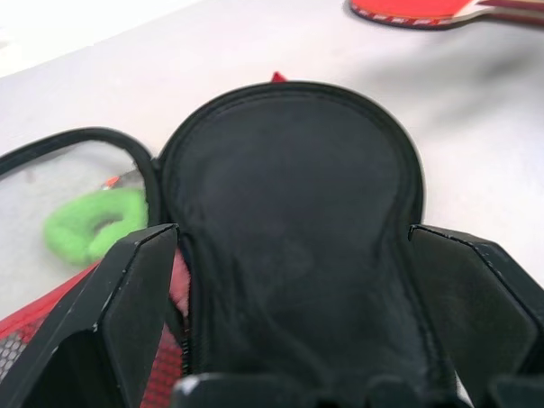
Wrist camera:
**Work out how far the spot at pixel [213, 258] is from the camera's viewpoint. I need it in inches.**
7.3 inches

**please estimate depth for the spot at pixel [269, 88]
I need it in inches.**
11.4 inches

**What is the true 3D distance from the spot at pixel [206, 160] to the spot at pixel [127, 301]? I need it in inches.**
6.8 inches

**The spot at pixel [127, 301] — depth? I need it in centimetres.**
6.7 centimetres

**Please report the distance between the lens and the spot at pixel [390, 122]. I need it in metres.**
0.266 metres

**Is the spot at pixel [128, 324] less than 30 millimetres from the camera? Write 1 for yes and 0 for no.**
0

